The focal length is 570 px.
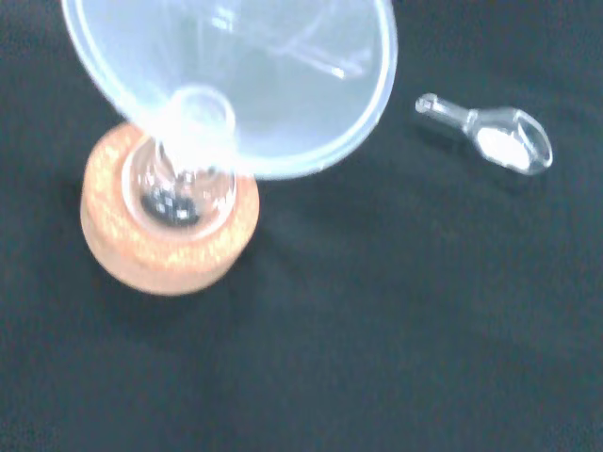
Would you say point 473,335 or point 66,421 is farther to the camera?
point 473,335

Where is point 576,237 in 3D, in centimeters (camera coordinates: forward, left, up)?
(40.0, -18.7, -0.8)

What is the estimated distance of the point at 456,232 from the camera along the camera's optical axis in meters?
0.36

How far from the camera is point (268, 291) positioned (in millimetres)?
291

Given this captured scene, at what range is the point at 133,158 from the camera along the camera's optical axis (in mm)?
252

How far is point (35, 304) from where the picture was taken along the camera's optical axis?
24.6 centimetres

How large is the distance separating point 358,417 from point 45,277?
6.24 inches

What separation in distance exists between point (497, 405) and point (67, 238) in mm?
237

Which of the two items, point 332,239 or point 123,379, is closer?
point 123,379

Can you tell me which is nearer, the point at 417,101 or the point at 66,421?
the point at 66,421

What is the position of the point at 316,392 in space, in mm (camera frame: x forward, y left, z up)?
(278, -6, -80)

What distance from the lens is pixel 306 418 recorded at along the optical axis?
0.889 feet

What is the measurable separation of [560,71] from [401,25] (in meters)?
0.15

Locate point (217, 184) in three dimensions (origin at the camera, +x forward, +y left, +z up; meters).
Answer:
(0.256, 0.039, 0.019)

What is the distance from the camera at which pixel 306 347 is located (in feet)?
0.94

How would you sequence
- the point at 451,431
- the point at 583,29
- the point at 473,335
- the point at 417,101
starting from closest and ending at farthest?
the point at 451,431, the point at 473,335, the point at 417,101, the point at 583,29

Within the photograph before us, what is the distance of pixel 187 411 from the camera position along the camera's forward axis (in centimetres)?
25.2

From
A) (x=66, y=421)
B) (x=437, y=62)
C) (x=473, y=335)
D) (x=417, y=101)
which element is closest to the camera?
(x=66, y=421)

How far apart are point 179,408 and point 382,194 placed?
0.561ft

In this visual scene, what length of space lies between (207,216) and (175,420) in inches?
3.52

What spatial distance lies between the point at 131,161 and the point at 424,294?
176 mm

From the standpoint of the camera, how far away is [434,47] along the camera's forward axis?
42.8 centimetres

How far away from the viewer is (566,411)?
333mm
